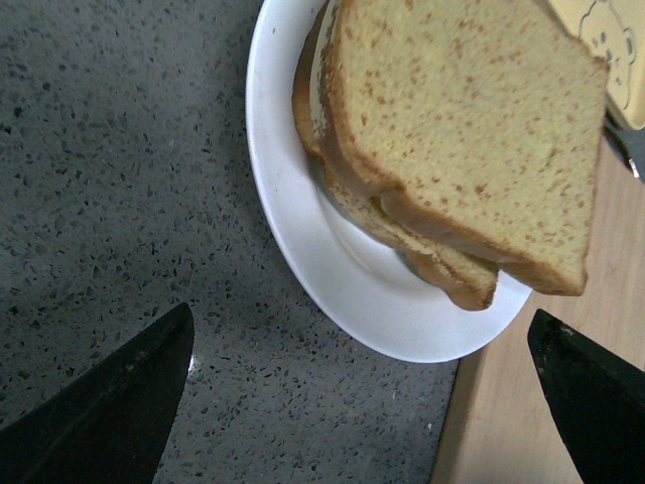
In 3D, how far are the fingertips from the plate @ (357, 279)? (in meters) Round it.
0.06 m
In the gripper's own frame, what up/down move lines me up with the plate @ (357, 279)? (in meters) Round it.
0.03 m down
